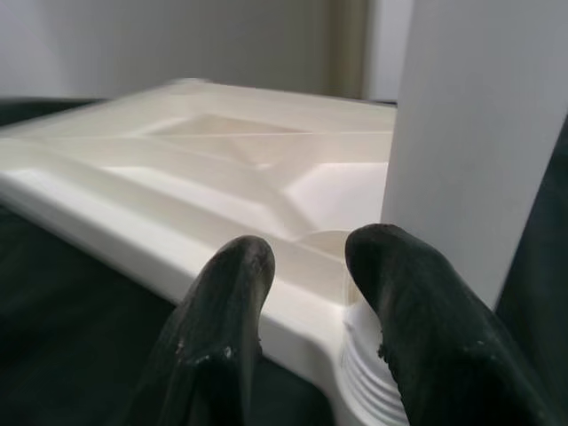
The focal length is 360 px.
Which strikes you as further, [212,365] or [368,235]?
[368,235]

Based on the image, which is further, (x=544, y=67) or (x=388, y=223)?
(x=388, y=223)

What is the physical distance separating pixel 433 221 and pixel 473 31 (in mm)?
43

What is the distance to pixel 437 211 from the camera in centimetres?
8.9

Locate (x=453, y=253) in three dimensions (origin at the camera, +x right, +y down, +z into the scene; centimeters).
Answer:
(4.3, 1.1, 9.1)

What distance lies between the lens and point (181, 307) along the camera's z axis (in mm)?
69

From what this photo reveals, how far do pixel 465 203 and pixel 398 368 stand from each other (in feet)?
0.14

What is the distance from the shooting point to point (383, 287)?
0.269 ft

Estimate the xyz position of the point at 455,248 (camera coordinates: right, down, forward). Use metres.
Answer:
(0.044, 0.010, 0.090)

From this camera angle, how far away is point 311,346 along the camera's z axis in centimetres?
13.7

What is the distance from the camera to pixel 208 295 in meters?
0.07

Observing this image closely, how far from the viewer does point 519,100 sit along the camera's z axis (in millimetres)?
71

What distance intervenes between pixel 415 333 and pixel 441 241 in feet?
0.11

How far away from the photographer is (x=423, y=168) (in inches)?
3.39

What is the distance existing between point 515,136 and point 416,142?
2.0cm

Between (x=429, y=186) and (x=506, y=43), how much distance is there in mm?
33

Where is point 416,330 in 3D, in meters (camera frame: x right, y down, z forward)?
(0.024, 0.022, 0.064)

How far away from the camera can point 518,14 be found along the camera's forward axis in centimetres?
6.5

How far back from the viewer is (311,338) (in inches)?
5.31

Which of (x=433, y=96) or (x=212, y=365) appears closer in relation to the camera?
(x=212, y=365)
